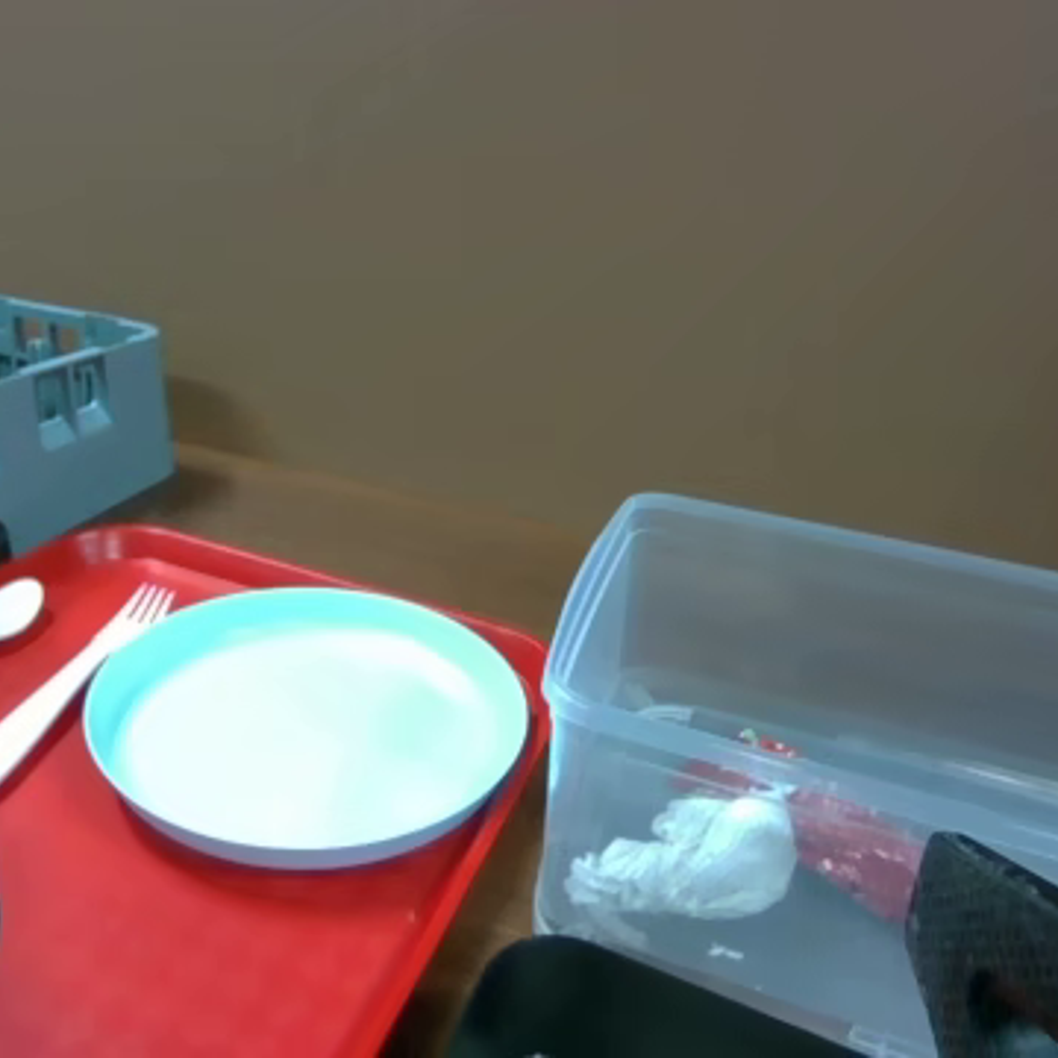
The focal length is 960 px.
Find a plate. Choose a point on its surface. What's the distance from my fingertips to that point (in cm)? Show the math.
Where the fingertips would meet: pixel (450, 875), depth ≈ 9.5 cm
Plate: pixel (307, 715), depth ≈ 41.9 cm
Ahead = object depth - fingertip depth = 41.9 - 9.5 = 32.4 cm
Right of the fingertips ≈ -6.4 cm
Down from the fingertips ≈ 4.9 cm
Straight-line distance = sqrt(ahead^2 + right^2 + down^2) = sqrt(32.4^2 + (-6.4)^2 + 4.9^2) = 33.4 cm
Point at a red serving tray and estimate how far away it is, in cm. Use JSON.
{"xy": [177, 953], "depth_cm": 30.2}
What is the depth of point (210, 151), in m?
0.624
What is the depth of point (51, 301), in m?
0.719
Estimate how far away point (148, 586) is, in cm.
51.2
